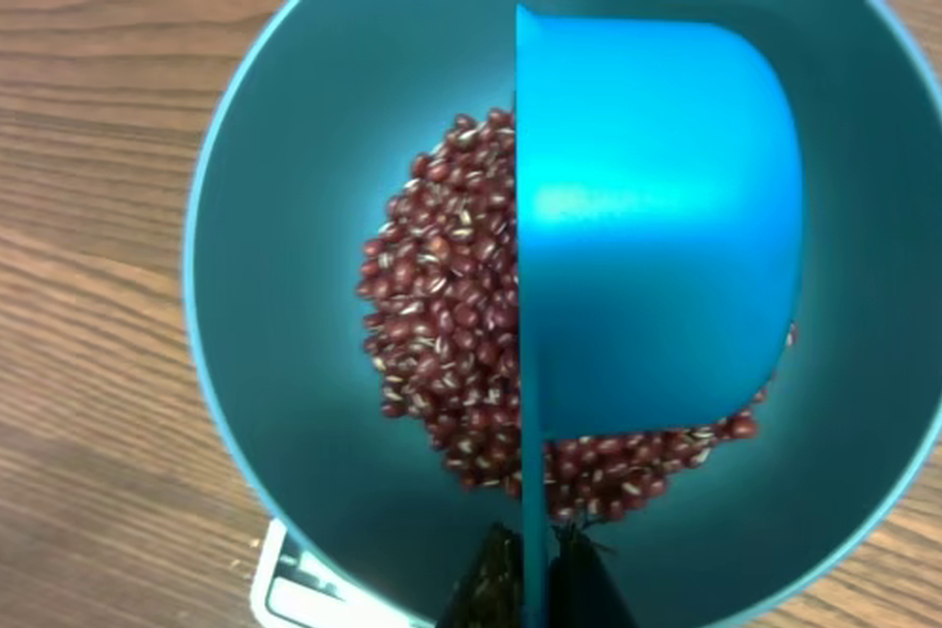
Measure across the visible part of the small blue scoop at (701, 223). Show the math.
Actual span ≈ 4.5 cm
Endpoints: (519, 223), (801, 223)
Span in the image = 801 - 519 = 282 px
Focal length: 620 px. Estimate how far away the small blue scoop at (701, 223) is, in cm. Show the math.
Distance = focal length * actual span / span in the image = 620 * 4.5 / 282 = 9.9 cm
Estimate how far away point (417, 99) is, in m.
0.179
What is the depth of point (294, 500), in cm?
13.3
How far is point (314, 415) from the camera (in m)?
0.157
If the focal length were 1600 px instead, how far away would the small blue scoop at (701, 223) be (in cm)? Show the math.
Distance = focal length * actual span / span in the image = 1600 * 4.5 / 282 = 25.5 cm
